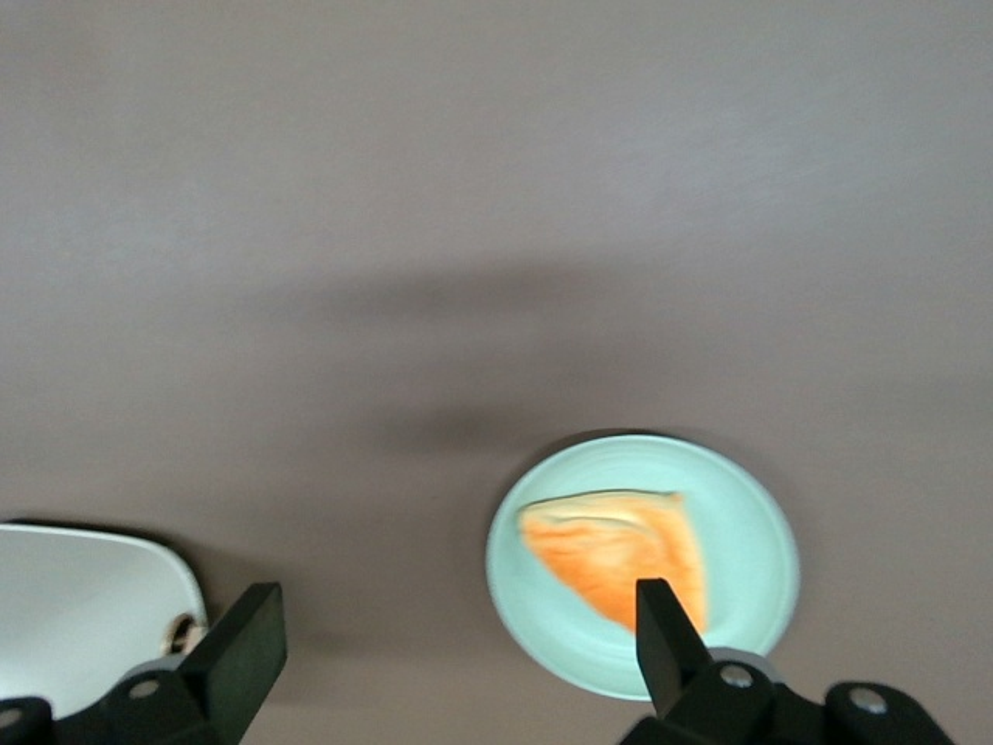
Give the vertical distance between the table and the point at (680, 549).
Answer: Relative to the table, the height of the point at (680, 549) is 2.4cm.
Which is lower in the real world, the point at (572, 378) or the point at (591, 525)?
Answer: Of the point at (572, 378) and the point at (591, 525), the point at (572, 378) is lower.
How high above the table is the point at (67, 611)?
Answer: The point at (67, 611) is 9.6cm above the table.
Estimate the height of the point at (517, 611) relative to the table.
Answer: The point at (517, 611) is 2.0cm above the table.
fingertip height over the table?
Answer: The tool tip's height over the table is 25.6cm.
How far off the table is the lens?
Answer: The camera is 39.0cm above the table.
